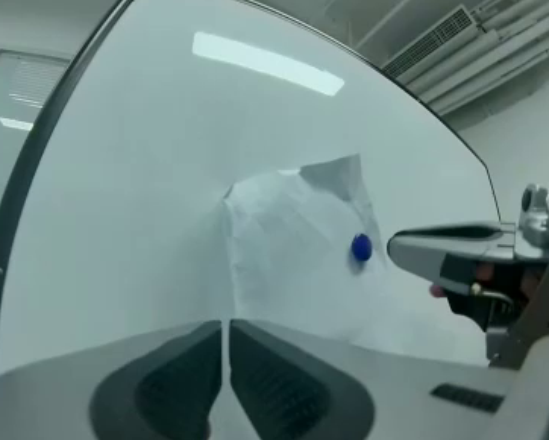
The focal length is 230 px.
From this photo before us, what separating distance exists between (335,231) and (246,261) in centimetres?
10.1

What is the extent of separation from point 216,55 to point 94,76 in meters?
0.138

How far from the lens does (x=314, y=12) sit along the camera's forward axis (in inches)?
59.61

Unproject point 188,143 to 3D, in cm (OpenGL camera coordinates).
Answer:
(-7.2, 6.6, -18.0)

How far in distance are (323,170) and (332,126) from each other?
0.086 meters

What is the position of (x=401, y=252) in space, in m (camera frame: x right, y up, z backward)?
(0.103, -0.026, -0.182)

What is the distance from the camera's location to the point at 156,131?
16.8 cm

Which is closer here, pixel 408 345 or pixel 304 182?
pixel 304 182

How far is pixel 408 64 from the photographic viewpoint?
5.106 ft

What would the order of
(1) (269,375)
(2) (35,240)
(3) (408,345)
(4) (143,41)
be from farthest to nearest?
(3) (408,345) → (4) (143,41) → (2) (35,240) → (1) (269,375)

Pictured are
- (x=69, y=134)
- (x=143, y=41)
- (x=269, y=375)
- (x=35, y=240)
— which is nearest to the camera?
(x=269, y=375)

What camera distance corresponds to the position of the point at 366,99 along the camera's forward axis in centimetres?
34.9

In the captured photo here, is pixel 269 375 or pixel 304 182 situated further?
pixel 304 182

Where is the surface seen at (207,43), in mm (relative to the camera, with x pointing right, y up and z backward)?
(-71, 212, -221)

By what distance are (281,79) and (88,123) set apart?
0.224 m

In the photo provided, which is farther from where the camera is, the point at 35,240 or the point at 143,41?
the point at 143,41

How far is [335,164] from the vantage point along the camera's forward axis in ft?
0.785

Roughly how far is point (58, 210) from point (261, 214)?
0.160m

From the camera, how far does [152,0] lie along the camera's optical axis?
200 mm

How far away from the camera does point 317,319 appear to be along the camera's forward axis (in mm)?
198

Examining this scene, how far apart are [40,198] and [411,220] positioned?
41.7 cm

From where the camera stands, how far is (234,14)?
0.859 ft

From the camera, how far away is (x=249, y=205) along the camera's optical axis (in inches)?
7.47
